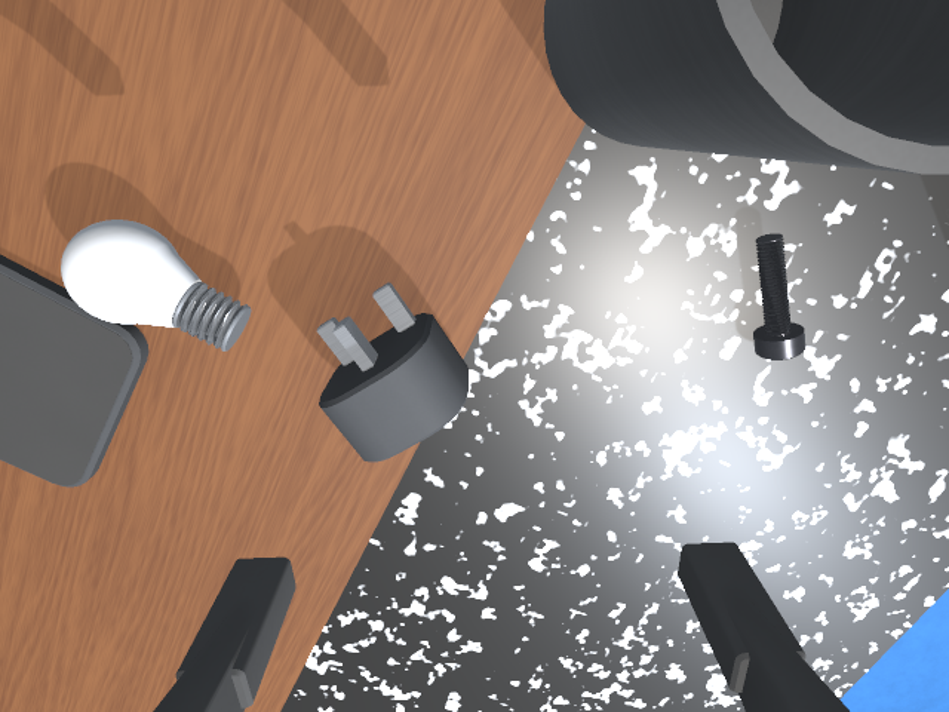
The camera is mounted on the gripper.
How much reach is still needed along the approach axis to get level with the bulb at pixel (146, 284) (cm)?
8.4 cm.
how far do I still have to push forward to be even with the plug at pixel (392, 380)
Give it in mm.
66 mm.
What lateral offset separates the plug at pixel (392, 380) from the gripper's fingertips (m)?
Left by 0.024 m.
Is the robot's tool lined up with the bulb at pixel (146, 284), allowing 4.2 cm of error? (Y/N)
N.
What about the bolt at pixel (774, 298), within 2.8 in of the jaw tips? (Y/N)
N.
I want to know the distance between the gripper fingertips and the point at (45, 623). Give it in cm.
25.9 cm.
